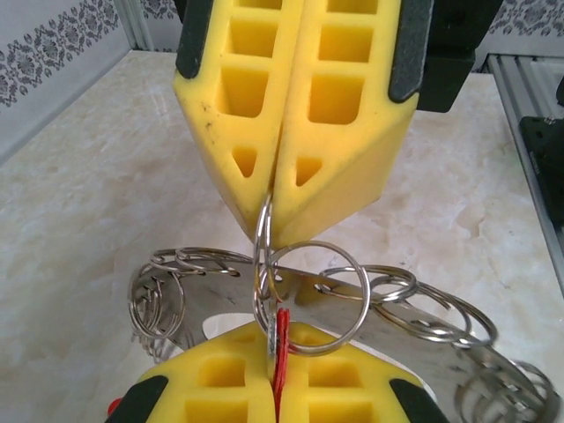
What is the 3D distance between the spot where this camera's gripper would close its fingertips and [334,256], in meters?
0.28

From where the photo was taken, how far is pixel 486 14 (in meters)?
0.10

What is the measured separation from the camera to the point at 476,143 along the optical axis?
473 millimetres

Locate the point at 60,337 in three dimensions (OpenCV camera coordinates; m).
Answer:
(-0.202, 0.115, 0.322)

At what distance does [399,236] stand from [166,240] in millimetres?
258

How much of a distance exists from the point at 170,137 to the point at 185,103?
47.9cm

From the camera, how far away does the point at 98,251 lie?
15.15 inches

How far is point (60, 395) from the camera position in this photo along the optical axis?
0.944 ft

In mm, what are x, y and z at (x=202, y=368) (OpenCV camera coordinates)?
(-15, 31, 70)

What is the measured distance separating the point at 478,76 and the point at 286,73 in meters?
0.66

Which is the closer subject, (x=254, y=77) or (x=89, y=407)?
(x=254, y=77)

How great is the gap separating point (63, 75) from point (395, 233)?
2.077ft

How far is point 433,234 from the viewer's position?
376mm

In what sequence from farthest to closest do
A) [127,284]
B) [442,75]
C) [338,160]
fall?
[127,284] → [442,75] → [338,160]

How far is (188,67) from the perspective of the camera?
0.07m

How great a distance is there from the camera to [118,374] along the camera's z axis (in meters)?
0.30

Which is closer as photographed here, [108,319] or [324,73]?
[324,73]

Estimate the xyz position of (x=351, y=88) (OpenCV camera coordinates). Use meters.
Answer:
(0.015, -0.025, 0.069)

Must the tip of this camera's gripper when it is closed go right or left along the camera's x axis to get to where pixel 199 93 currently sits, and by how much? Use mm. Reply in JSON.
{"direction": "left", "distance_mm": 17}

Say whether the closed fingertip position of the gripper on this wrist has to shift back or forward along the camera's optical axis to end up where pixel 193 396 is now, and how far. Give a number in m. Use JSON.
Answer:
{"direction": "back", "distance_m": 0.035}

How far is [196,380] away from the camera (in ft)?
0.21

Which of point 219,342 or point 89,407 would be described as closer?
point 219,342

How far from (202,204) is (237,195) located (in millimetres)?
365

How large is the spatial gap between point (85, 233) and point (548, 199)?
53.5cm

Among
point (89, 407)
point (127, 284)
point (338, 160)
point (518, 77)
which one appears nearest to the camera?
point (338, 160)

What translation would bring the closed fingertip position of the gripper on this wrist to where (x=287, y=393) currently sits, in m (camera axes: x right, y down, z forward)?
(0.001, -0.003, -0.034)

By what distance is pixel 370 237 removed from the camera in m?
0.38
